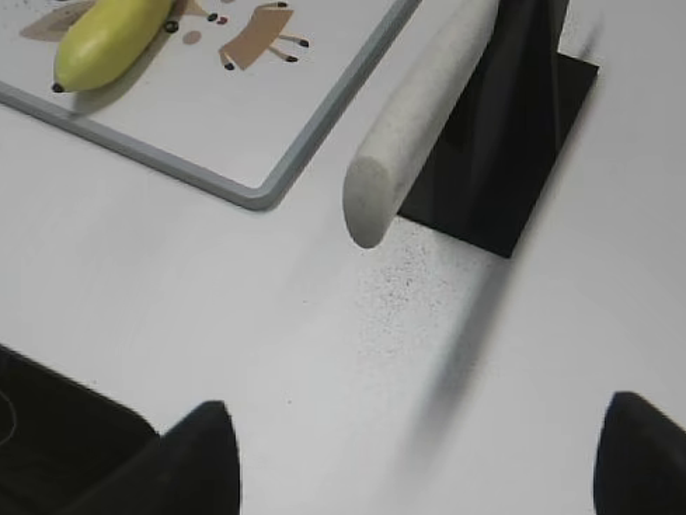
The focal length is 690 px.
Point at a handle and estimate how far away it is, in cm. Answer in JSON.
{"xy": [393, 152], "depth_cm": 22.6}
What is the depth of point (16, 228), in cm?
38.1
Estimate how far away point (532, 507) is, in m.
0.321
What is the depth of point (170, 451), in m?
0.097
